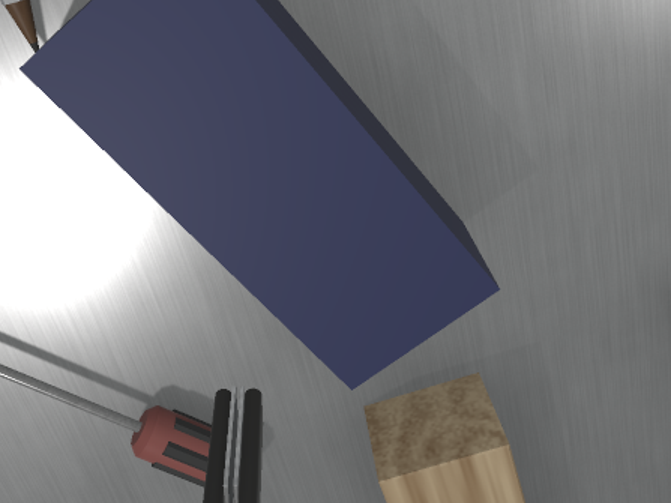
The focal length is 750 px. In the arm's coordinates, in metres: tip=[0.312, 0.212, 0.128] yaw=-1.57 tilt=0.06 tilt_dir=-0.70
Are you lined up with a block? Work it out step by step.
Block: pixel (263, 152)
Going straight down, the gripper lands at: (244, 203)
Gap right in the picture: about 0.006 m
Gap up in the picture: about 0.015 m
Picture right, in the arm's axes = (cos(yaw), sin(yaw)) = (cos(-1.57), sin(-1.57)) = (0.001, -1.000)
Picture up, in the arm's axes = (-sin(yaw), cos(yaw)) = (1.000, 0.001)
Move = gap right * picture right + gap up * picture up = 0.006 * (0.001, -1.000) + 0.015 * (1.000, 0.001) = (0.015, -0.006) m
Target = tip + move = (0.312, 0.212) + (0.015, -0.006) = (0.327, 0.206) m
Distance to move = sqrt(0.015^2 + (-0.006)^2) = 0.016 m
Lined up (within 0.02 m)? 0.016 < 0.02, so yes
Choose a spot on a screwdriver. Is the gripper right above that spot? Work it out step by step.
Screwdriver: pixel (153, 430)
Going straight down, the gripper lands at: (244, 203)
Gap right in the picture: about -0.038 m
Gap up in the picture: about -0.105 m
Picture right, in the arm's axes = (cos(yaw), sin(yaw)) = (cos(-1.57), sin(-1.57)) = (0.001, -1.000)
Picture up, in the arm's axes = (-sin(yaw), cos(yaw)) = (1.000, 0.001)
Move = gap right * picture right + gap up * picture up = -0.038 * (0.001, -1.000) + (-0.105) * (1.000, 0.001) = (-0.105, 0.038) m
Target = tip + move = (0.312, 0.212) + (-0.105, 0.038) = (0.207, 0.250) m
Distance to move = sqrt((-0.105)^2 + 0.038^2) = 0.112 m
Lined up (within 0.02 m)? 0.112 >= 0.02, so no
